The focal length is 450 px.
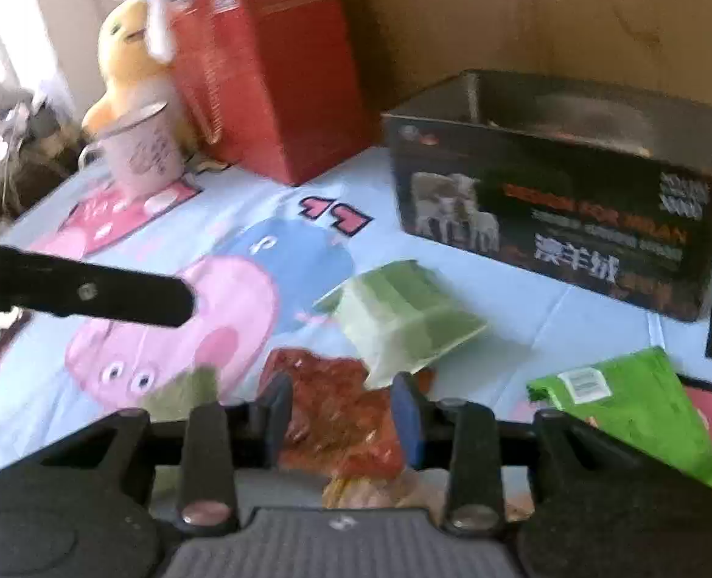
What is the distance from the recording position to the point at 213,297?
11.29 inches

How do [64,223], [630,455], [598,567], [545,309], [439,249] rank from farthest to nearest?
[64,223] → [439,249] → [545,309] → [630,455] → [598,567]

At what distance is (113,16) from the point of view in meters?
0.42

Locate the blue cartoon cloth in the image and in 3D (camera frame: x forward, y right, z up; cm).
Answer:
(565,311), at (21.7, 10.8, -1.2)

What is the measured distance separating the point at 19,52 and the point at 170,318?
3.251ft

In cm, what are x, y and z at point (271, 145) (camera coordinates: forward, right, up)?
(37.8, -7.3, 12.6)

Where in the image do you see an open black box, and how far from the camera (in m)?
(565, 190), 0.203 m

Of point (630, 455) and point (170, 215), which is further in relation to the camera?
point (170, 215)

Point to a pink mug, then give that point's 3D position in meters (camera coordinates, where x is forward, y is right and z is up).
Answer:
(145, 147), at (0.423, -0.221, 0.148)

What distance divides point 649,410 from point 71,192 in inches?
25.94

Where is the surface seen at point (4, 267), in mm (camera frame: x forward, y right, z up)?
(104, -103, 6)

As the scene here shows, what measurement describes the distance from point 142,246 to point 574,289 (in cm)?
33.8

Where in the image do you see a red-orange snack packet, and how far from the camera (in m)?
(333, 421), 0.183 m

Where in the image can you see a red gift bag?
(266, 68)

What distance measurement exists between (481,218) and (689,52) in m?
0.20

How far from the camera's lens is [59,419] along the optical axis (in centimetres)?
22.8

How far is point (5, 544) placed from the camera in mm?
38

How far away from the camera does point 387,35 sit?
1.216 ft

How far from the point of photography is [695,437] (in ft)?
0.42

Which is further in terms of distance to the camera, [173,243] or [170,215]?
[170,215]

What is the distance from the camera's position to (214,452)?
0.256 feet

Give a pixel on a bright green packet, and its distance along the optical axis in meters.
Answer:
(638, 409), 0.146 meters

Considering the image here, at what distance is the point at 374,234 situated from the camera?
12.03 inches
